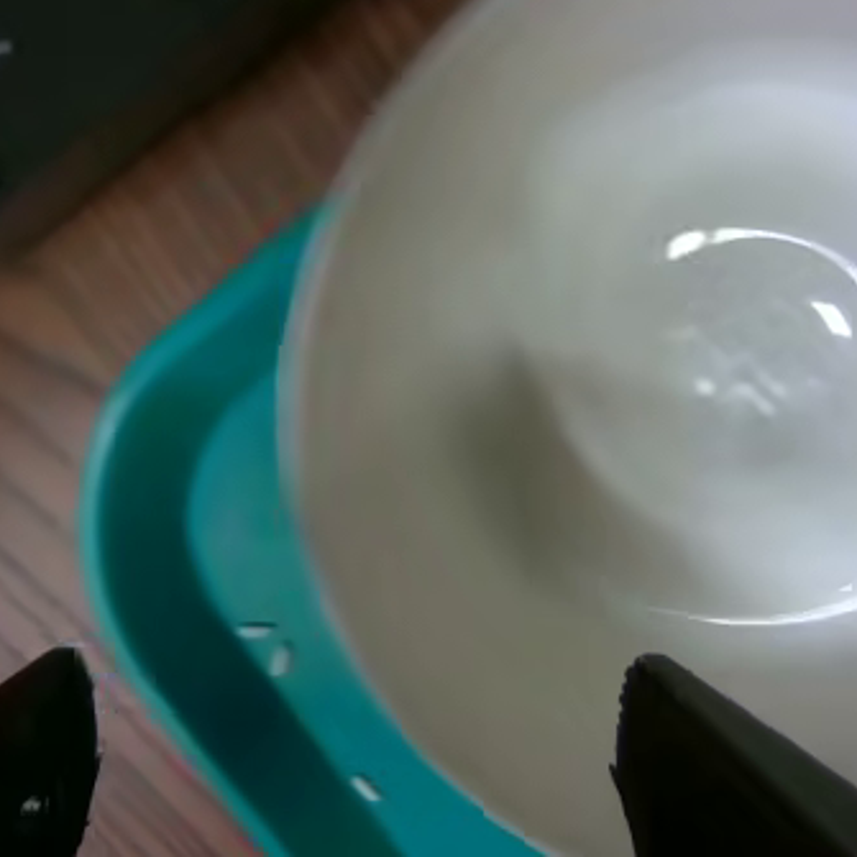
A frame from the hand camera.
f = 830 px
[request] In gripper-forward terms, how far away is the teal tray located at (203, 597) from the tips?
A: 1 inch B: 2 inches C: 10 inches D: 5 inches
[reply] B
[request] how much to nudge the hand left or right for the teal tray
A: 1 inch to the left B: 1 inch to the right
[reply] A
